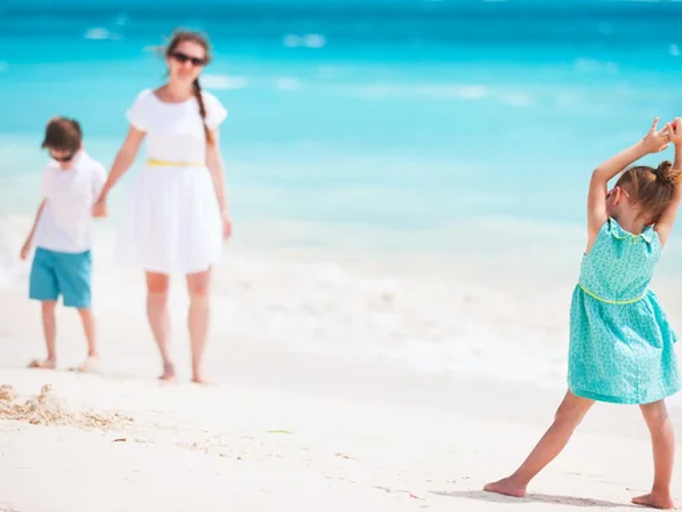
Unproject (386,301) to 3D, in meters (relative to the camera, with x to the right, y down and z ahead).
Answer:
(0.27, 0.27, 13.77)

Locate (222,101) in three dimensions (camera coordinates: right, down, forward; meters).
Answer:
(-1.63, -2.13, 31.45)

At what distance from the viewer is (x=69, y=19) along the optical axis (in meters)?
59.8

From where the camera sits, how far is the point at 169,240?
1005 cm

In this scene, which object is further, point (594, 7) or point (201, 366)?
point (594, 7)

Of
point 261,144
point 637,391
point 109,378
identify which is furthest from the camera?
point 261,144

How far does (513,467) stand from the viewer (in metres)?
7.93

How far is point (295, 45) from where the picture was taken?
48.4 m

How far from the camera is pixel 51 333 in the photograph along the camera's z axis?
10.5 m

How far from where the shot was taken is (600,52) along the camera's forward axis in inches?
1737

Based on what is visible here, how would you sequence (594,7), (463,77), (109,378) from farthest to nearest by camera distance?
(594,7), (463,77), (109,378)

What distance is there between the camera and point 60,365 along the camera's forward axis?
10.8m

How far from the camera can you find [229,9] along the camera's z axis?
6872cm

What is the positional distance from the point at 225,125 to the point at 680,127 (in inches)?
795

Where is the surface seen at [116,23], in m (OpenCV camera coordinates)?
(-5.70, -5.91, 57.96)

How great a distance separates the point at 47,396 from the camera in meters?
7.83

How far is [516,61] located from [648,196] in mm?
35514

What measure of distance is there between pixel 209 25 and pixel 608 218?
53260mm

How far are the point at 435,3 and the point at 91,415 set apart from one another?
6539 centimetres

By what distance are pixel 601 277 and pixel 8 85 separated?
90.3ft

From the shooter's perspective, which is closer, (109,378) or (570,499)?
(570,499)

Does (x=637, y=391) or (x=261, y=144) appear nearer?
(x=637, y=391)

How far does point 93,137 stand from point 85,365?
49.8ft
